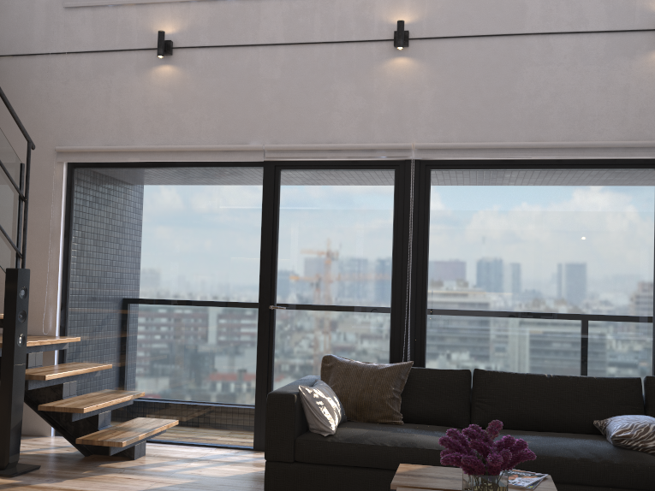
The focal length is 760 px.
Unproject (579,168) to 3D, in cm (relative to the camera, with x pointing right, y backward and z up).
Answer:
(165, -503, 50)

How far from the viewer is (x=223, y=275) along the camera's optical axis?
5432mm

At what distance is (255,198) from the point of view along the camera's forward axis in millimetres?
5430

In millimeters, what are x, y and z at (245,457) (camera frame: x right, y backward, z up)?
(-553, -5055, -1425)

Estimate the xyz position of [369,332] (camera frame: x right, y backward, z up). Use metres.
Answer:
(0.29, -5.22, -0.60)

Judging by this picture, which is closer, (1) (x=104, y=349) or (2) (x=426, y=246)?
(2) (x=426, y=246)

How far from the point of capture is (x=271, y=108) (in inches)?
212

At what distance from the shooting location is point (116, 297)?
558 centimetres

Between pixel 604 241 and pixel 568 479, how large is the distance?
1.86m

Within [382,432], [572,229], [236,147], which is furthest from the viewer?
[236,147]

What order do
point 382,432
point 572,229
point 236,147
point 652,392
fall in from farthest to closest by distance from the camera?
point 236,147, point 572,229, point 652,392, point 382,432

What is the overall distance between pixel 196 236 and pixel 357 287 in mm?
1234

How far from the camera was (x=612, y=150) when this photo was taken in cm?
493

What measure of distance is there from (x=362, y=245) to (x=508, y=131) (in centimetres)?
123

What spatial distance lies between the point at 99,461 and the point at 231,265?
1.59 metres

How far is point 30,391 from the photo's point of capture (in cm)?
509

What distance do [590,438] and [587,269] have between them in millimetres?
1274

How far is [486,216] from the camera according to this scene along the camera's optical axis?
514 centimetres

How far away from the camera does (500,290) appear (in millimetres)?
5081

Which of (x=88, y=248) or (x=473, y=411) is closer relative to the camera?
(x=473, y=411)

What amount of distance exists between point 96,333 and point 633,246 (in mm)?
3800

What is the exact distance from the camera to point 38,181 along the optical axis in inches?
224
